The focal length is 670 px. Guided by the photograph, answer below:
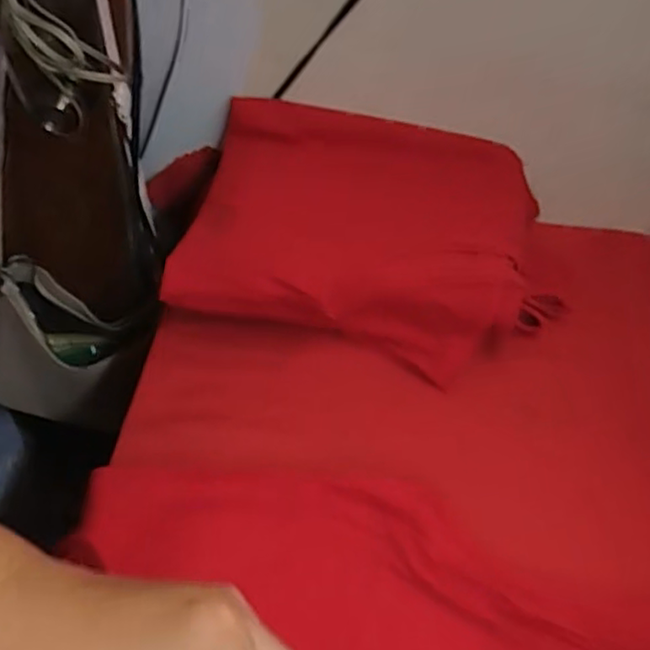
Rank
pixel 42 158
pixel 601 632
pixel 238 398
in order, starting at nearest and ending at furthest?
pixel 601 632 → pixel 238 398 → pixel 42 158

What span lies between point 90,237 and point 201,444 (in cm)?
37.5

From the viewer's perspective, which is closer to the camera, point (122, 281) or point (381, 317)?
point (381, 317)

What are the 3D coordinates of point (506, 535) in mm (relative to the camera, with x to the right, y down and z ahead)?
(149, 172, 557)

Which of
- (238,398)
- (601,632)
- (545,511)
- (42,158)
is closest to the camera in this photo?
(601,632)

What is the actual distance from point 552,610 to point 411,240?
0.348 meters

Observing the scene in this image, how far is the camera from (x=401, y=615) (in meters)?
0.510

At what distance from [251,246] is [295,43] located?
0.786 ft

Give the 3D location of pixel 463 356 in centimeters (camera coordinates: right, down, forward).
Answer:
(13.7, 3.1, 66.8)

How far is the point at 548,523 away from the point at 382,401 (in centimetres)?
17.6

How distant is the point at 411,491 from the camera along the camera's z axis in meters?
0.572

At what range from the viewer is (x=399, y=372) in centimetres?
66.0

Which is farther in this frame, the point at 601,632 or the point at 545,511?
the point at 545,511

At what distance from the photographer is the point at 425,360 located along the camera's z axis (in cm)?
66.5

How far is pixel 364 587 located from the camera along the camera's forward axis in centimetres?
52.0

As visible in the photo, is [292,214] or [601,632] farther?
[292,214]

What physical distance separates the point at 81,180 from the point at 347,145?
32.4 cm

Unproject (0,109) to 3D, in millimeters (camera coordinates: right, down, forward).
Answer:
(-328, -218, 667)

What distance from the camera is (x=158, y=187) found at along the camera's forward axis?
0.886 meters

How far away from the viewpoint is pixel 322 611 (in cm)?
50.6

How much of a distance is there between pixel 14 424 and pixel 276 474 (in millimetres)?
551

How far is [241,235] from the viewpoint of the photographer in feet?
2.160

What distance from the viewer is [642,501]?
59.0cm
